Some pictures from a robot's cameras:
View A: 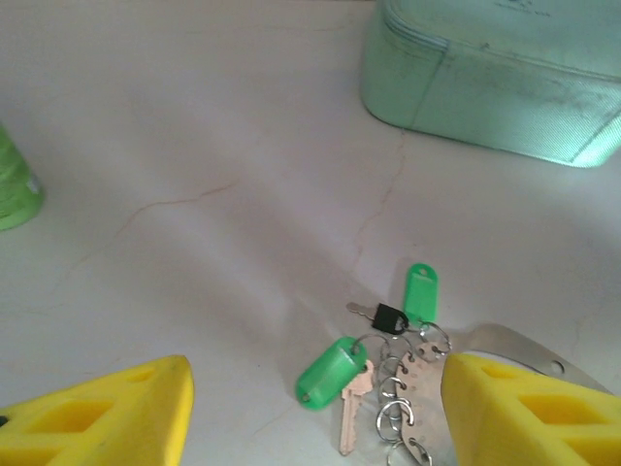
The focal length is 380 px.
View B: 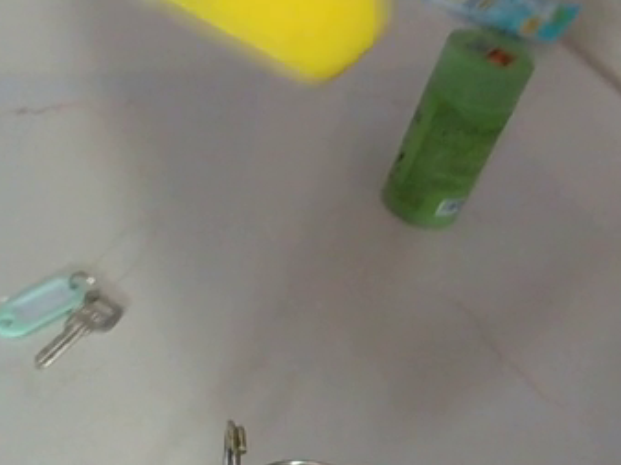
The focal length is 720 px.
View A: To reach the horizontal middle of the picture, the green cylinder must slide right.
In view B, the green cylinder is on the right.
